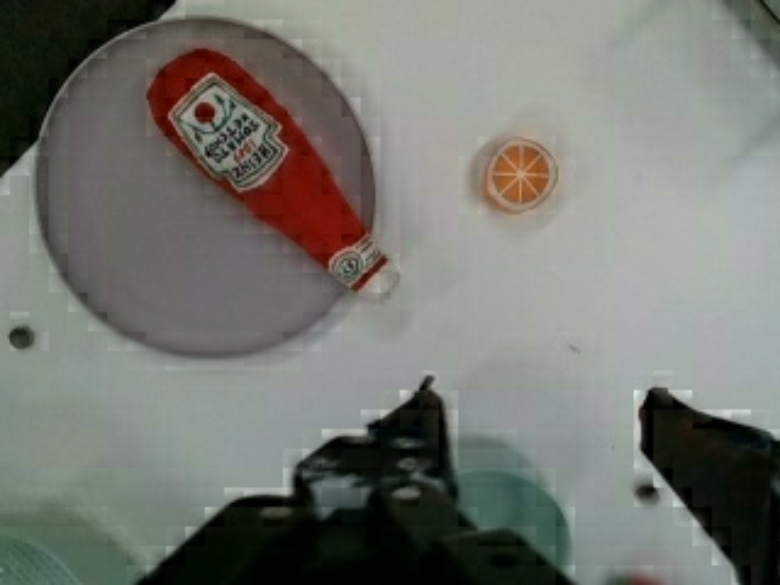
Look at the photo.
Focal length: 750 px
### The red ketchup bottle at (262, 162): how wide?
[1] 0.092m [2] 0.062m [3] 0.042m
2

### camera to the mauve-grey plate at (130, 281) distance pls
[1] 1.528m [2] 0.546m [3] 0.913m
2

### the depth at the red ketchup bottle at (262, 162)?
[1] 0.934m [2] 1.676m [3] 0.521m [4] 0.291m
3

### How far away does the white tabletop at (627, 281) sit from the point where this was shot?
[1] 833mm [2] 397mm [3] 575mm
3

